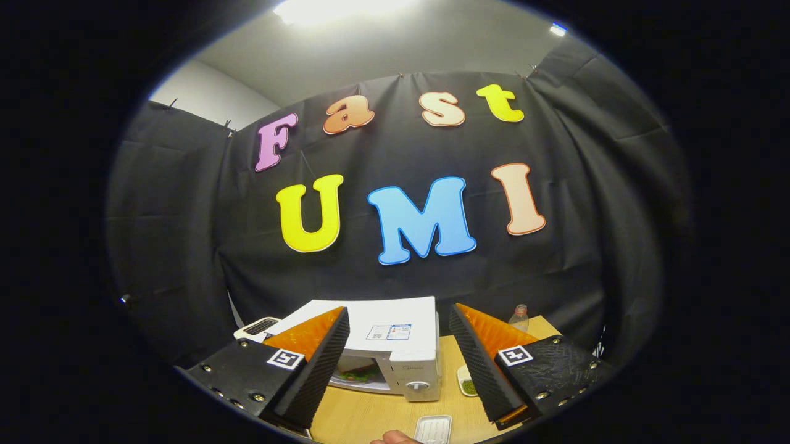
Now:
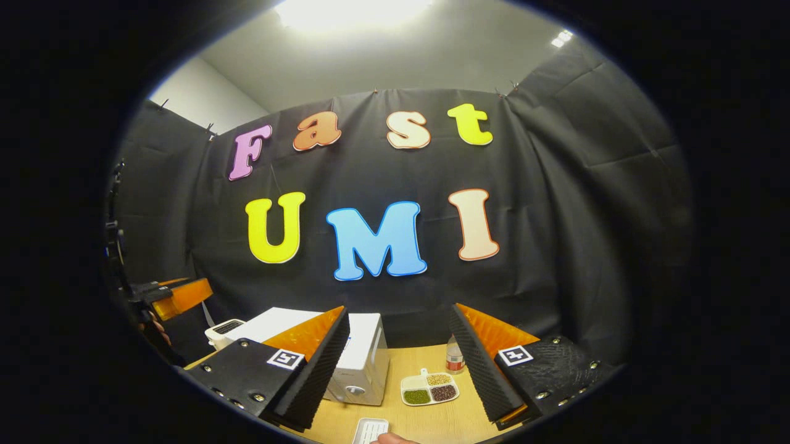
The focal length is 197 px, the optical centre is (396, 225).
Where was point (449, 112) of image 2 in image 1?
[478, 92]
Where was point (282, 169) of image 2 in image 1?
[314, 154]
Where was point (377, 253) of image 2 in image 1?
[424, 232]
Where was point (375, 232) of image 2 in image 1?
[421, 209]
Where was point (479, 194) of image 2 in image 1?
[521, 168]
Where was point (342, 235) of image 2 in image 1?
[385, 215]
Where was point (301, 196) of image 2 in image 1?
[338, 178]
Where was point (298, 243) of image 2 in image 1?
[338, 228]
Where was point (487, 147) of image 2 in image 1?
[520, 123]
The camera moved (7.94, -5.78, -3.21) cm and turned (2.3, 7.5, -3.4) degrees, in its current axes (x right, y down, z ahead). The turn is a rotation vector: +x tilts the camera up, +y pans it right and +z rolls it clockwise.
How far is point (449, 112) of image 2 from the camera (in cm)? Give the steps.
In image 1: (478, 92)
Lens distortion: too large to triangulate
Depth ≈ 75.5 cm
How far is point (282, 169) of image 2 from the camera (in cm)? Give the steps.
In image 1: (314, 154)
Lens distortion: too large to triangulate
Depth ≈ 72.1 cm
